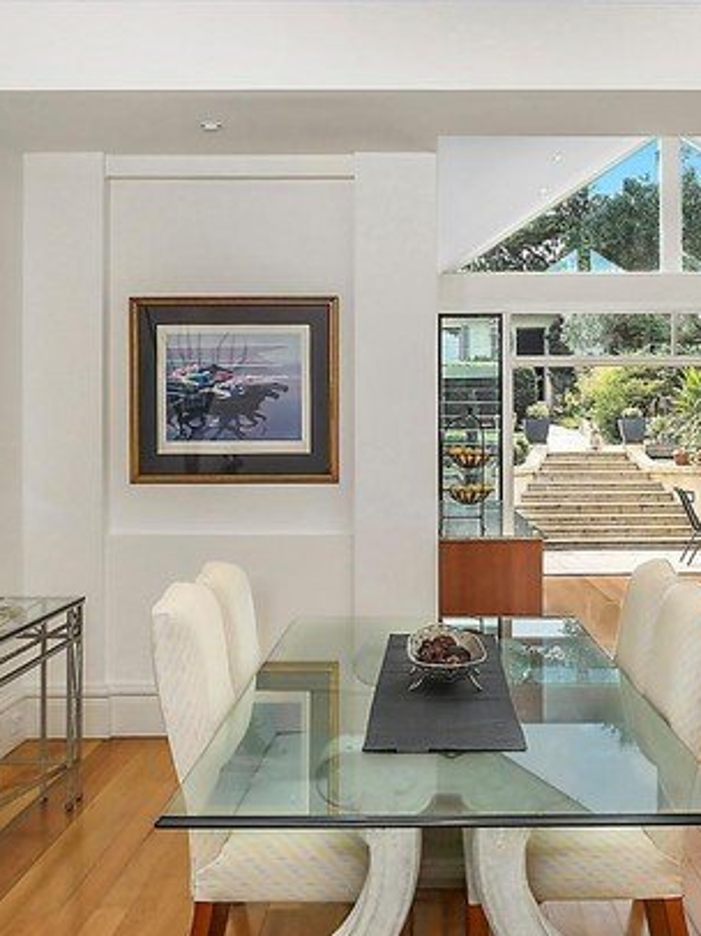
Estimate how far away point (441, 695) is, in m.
2.49
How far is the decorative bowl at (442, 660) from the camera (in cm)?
277.0
